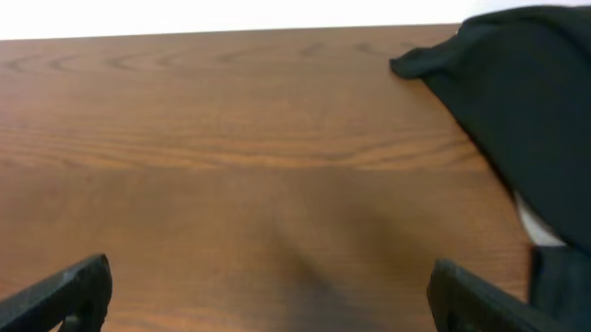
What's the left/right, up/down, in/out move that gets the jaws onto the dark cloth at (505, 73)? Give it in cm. right: 26.5, up: 1.5, forward: 30.2
